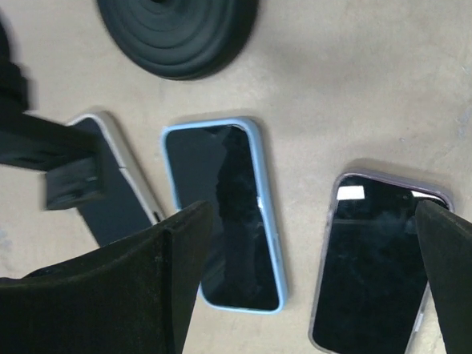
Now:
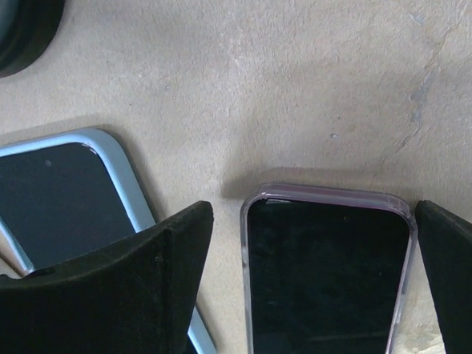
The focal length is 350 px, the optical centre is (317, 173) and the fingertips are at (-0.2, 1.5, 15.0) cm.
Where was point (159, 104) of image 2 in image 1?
[290, 107]
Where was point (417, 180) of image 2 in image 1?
[456, 177]
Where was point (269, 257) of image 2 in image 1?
[347, 220]
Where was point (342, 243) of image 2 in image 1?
[399, 215]
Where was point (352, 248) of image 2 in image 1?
[406, 220]
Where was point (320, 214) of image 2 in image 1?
[387, 191]
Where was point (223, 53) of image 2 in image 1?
[338, 79]
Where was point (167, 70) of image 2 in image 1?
[300, 86]
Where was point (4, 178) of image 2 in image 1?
[182, 142]
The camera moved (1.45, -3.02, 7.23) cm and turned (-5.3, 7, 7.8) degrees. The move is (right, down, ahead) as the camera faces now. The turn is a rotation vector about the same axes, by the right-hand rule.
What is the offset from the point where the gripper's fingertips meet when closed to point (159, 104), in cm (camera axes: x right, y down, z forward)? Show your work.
Match in image 1: (290, 107)
Lens distortion: small
Without the rotation = (290, 107) rotated by (5.3, -7, -7.8) degrees = (234, 79)
Disparity in x = 234 - 159 = 75 px
Pixels from centre = 234 - 317 = -83 px
Depth = (focal length · move right - pixels from centre · move ahead) / disparity = (350 · 1.45 - (-83) · 7.23) / 75 = (507.5 - (-600.09)) / 75 = 1107.59 / 75 = 14.8 cm
Right of the camera = (x - centre x) · depth / focal length = (159 - 317) · 14.8 / 350 = -6.7 cm
Down from the camera = (y - centre y) · depth / focal length = (104 - 173) · 14.8 / 350 = -2.9 cm
From the fingertips = (right, down, depth) - fingertips = (-6.7, -2.9, 14.8) - (-0.2, 1.5, 15.0) = (-6.5, -4.4, -0.2) cm
If I closed now, would that point be between the fingertips? no
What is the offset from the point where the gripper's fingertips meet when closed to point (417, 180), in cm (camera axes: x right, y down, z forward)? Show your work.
Match in image 1: (456, 177)
Lens distortion: small
Without the rotation = (456, 177) rotated by (5.3, -7, -7.8) degrees = (406, 130)
Disparity in y = 130 - 180 = -50 px
Pixels from centre = 130 - 173 = -43 px
Depth = (focal length · move down - pixels from centre · move ahead) / disparity = (350 · (-3.02) - (-43) · 7.23) / (-50) = (-1057 - (-310.89)) / (-50) = -746.11 / (-50) = 14.9 cm
Right of the camera = (x - centre x) · depth / focal length = (417 - 317) · 14.9 / 350 = 4.3 cm
Down from the camera = (y - centre y) · depth / focal length = (180 - 173) · 14.9 / 350 = 0.3 cm
From the fingertips = (right, down, depth) - fingertips = (4.3, 0.3, 14.9) - (-0.2, 1.5, 15.0) = (4.5, -1.2, -0.1) cm
If I closed now, would that point be between the fingertips? maybe
